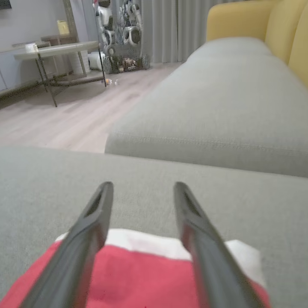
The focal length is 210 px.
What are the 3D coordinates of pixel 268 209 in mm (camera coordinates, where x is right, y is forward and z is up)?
(132, 245, -63)

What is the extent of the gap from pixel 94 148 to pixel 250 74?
2.746 feet

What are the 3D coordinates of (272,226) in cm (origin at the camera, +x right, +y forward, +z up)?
(12.4, 22.1, -7.6)

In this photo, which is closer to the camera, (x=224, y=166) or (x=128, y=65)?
(x=224, y=166)

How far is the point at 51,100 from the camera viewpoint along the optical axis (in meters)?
2.15

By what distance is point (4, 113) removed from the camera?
1888 millimetres

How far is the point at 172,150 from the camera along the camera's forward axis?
1.634 feet

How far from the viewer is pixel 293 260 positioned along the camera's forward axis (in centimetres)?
18.4

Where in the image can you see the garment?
(140, 273)

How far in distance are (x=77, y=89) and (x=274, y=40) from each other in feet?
6.32

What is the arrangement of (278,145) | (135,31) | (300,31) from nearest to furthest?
(278,145), (300,31), (135,31)

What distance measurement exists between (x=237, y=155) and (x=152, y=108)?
11.02 inches

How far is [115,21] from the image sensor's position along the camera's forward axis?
10.786ft

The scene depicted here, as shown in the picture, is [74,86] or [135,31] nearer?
[74,86]

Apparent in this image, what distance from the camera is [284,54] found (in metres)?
1.29

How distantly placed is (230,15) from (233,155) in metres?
2.38

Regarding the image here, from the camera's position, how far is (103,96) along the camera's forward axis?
208.7 cm

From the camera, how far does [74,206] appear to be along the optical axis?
0.26 m
